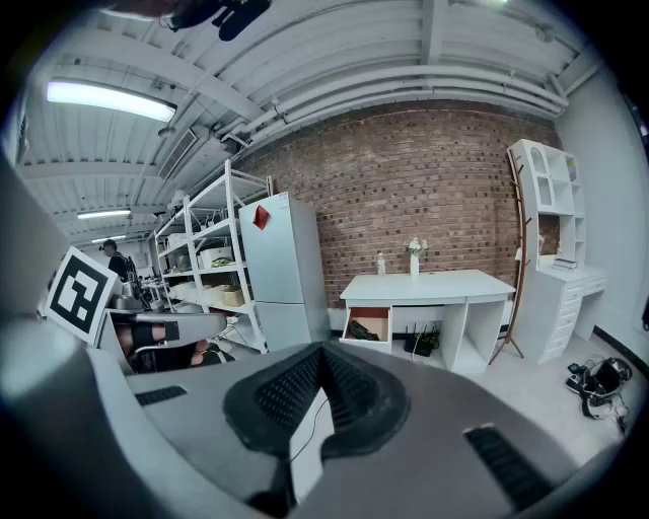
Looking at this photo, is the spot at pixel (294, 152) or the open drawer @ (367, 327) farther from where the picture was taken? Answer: The spot at pixel (294, 152) is farther.
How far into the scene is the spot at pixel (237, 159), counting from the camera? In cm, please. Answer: 175.8 centimeters or so.
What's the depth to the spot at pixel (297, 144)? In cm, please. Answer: Close to 147.7 centimeters.
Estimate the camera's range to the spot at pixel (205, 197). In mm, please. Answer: Roughly 1296 millimeters.
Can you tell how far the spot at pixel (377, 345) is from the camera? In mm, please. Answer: About 773 millimeters.
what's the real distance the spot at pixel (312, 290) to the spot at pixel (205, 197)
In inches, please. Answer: roughly 58.4 inches
